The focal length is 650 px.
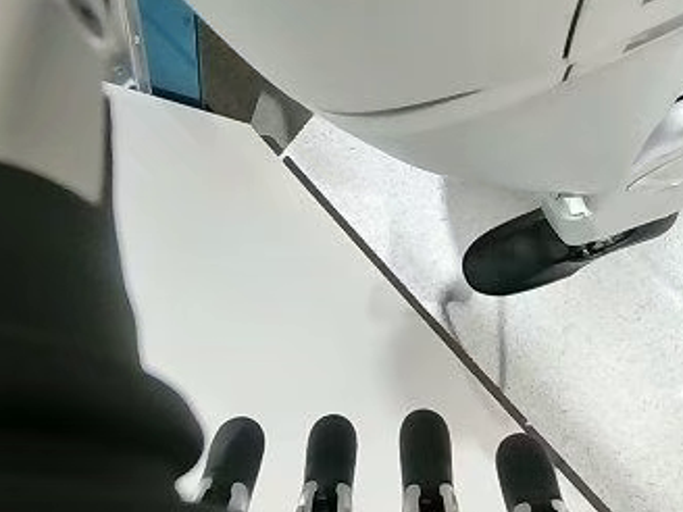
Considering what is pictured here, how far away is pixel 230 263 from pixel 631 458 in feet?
1.333

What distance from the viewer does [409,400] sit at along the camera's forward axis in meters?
0.401

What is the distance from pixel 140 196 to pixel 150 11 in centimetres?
15.2

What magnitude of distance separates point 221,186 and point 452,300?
0.265 m

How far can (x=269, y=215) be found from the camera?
464 millimetres

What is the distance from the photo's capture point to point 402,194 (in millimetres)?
634

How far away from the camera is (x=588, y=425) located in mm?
571

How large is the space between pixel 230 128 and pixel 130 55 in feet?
0.341

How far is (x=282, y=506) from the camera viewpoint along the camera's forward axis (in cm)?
24.6

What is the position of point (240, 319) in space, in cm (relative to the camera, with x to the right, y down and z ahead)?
(-5.2, 3.3, 33.2)

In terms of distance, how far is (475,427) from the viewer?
44.1cm

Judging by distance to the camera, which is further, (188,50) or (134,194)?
(188,50)

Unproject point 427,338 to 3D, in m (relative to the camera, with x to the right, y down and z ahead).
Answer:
(0.068, 0.065, 0.507)

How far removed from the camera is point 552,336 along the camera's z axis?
0.584 metres

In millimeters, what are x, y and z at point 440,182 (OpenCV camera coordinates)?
(94, -69, 620)

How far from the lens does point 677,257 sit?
0.549 m

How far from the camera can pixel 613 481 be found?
561 mm

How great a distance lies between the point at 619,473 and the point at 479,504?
0.262 metres

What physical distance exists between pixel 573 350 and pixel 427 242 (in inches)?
6.50
